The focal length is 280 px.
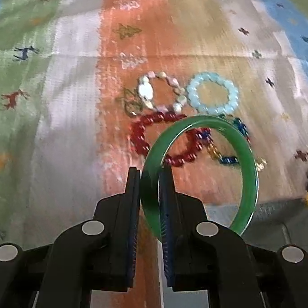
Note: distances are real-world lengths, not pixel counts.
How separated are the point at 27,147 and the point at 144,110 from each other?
132 millimetres

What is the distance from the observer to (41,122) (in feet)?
0.895

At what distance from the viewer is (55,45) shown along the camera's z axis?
0.335 m

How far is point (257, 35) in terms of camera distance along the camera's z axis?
1.318 ft

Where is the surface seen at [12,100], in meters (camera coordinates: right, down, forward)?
(-0.161, -0.056, 0.281)

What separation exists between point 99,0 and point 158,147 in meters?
0.385

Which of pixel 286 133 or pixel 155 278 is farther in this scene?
pixel 286 133

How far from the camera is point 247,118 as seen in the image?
1.035 feet

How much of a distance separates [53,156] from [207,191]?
5.96 inches

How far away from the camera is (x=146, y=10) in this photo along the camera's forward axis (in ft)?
1.319

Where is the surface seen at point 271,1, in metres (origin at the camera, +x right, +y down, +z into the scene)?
(0.254, -0.311, 0.483)

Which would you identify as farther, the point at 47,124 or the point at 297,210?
the point at 47,124

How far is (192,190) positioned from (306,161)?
0.482 ft

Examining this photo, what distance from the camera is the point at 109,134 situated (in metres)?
0.280

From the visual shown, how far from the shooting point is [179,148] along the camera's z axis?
28.4 centimetres

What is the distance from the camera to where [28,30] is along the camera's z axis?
342 millimetres

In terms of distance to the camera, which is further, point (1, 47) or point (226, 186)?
point (1, 47)
